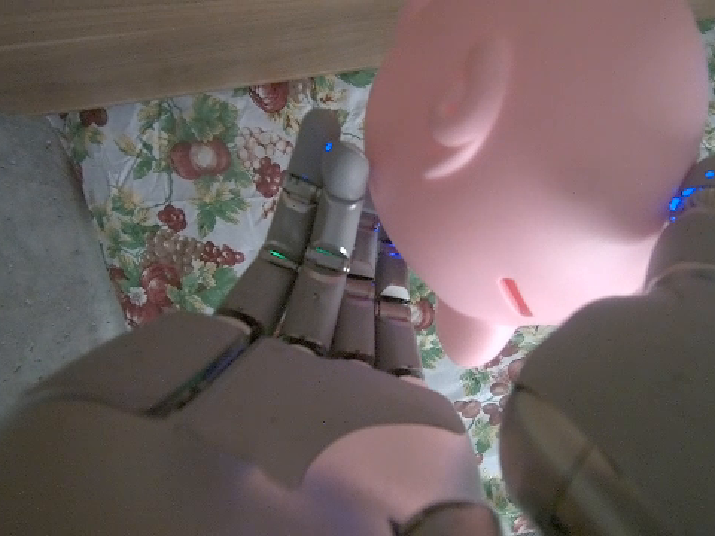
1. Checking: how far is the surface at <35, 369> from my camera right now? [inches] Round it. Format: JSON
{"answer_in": 20}
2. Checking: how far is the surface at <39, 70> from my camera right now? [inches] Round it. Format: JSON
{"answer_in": 17}
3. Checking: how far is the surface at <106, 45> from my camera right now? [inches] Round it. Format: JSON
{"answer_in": 16}
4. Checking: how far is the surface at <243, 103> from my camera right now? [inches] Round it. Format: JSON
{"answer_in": 22}
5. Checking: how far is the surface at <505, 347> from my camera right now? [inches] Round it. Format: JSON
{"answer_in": 23}
